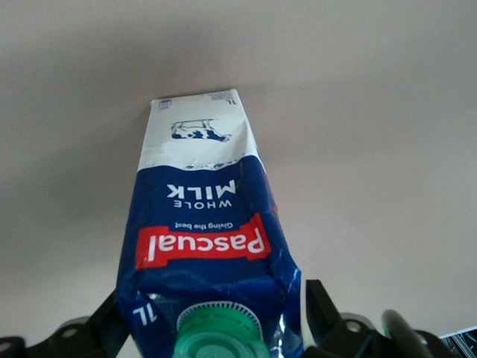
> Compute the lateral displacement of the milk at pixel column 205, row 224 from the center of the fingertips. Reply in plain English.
0.2 inches to the left, roughly.
